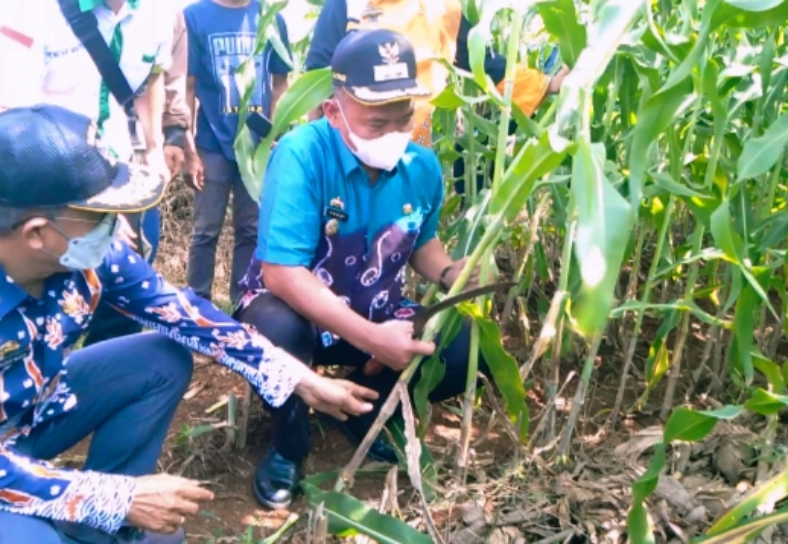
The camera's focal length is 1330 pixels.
Give me the range from the camera to the man in blue shirt at pixel <347, 245>. Answer: Around 299cm.
Do you think the blue face mask at pixel <88, 245> or the blue trousers at pixel <341, 354> is closer to the camera? Answer: the blue face mask
Please report the distance between the lens and the white face mask at pixel <378, 146>. Answer: It's 289cm away.
